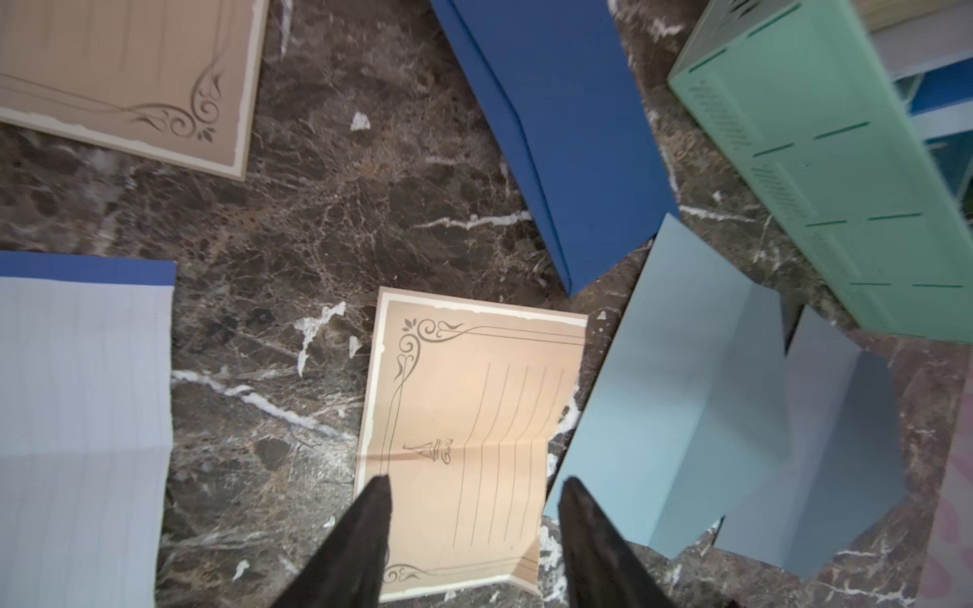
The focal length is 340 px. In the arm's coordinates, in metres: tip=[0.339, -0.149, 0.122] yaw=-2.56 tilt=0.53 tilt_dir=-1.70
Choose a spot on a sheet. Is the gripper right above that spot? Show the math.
Sheet: pixel (133, 77)
Spot straight below the gripper: (411, 386)
Gap right in the picture ≈ -0.117 m
Gap up in the picture ≈ 0.138 m
Picture right, in the arm's axes = (cos(yaw), sin(yaw)) = (cos(-2.56), sin(-2.56)) = (-0.836, -0.549)
Picture up, in the arm's axes = (-sin(yaw), cos(yaw)) = (0.549, -0.836)
Move = gap right · picture right + gap up · picture up = -0.117 · (-0.836, -0.549) + 0.138 · (0.549, -0.836) = (0.174, -0.051) m
New position = tip + move = (0.339, -0.149) + (0.174, -0.051) = (0.513, -0.200) m
Distance to move = √(0.174² + (-0.051)²) = 0.181 m
Lined up (within 0.02 m)? 0.181 ≥ 0.02, so no
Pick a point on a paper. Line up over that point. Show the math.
Paper: pixel (474, 366)
Spot straight below the gripper: (411, 386)
Gap right in the picture ≈ 0.035 m
Gap up in the picture ≈ 0.008 m
Picture right, in the arm's axes = (cos(yaw), sin(yaw)) = (cos(-2.56), sin(-2.56)) = (-0.836, -0.549)
Picture up, in the arm's axes = (-sin(yaw), cos(yaw)) = (0.549, -0.836)
Move = gap right · picture right + gap up · picture up = 0.035 · (-0.836, -0.549) + 0.008 · (0.549, -0.836) = (-0.025, -0.026) m
New position = tip + move = (0.339, -0.149) + (-0.025, -0.026) = (0.314, -0.175) m
Distance to move = √((-0.025)² + (-0.026)²) = 0.036 m
Lined up already (within 0.02 m)? 0.036 ≥ 0.02, so no
